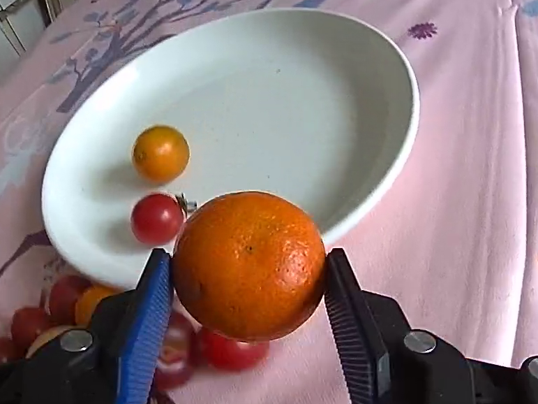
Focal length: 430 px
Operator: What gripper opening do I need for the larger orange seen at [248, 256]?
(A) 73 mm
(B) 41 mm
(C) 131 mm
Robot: B
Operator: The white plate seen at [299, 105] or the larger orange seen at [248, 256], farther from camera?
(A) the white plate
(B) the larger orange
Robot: A
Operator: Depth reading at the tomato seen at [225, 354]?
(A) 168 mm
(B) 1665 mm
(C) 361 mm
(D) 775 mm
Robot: A
